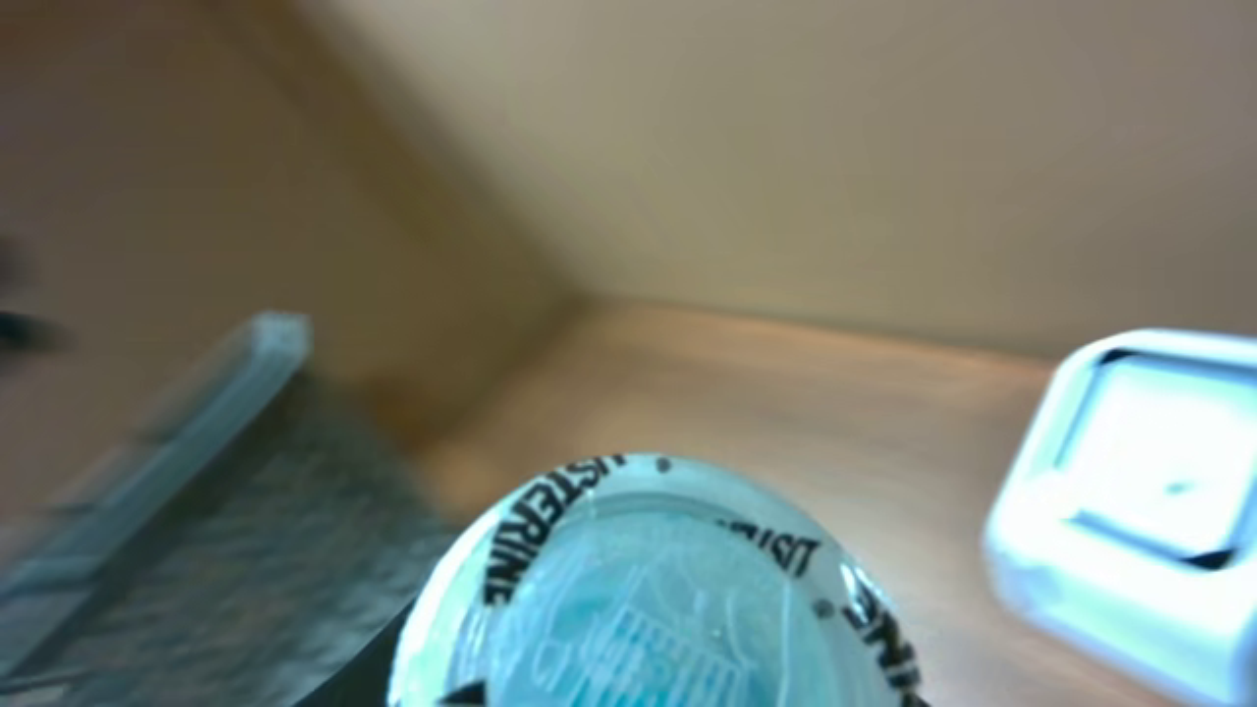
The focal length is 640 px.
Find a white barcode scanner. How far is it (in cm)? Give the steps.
Pixel: (1124, 517)
Edges: (1120, 334), (1120, 666)
Size in pixels = 666 − 334 = 332 px
Actual size ≈ 14.2 cm
Depth = focal length × actual size ÷ size in pixels = 640 × 14.2 ÷ 332 = 27.4 cm
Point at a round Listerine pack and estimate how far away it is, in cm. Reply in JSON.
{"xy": [643, 588], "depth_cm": 7.4}
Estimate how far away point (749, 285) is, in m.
0.596
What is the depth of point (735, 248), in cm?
56.7
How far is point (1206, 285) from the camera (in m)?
0.299
